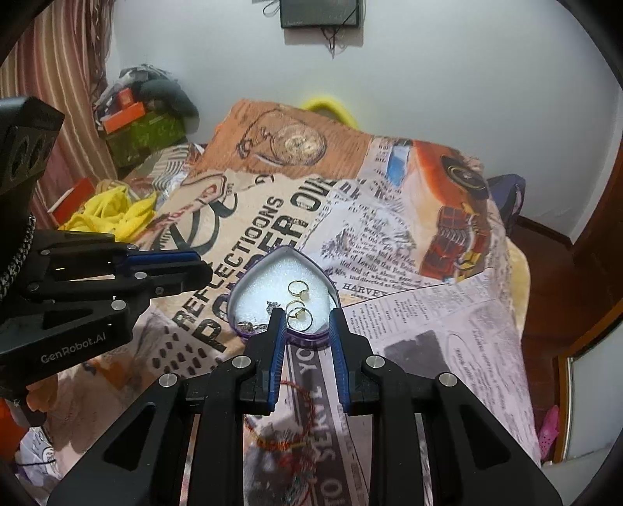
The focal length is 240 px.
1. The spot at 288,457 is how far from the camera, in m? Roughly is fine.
roughly 0.13 m
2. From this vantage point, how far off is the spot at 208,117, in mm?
roughly 1366 mm
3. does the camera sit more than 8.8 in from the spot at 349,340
no
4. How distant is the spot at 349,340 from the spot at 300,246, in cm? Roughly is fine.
roughly 20 cm
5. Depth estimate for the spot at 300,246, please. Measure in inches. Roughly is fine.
roughly 11 in
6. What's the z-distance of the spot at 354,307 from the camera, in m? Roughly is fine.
roughly 0.23 m
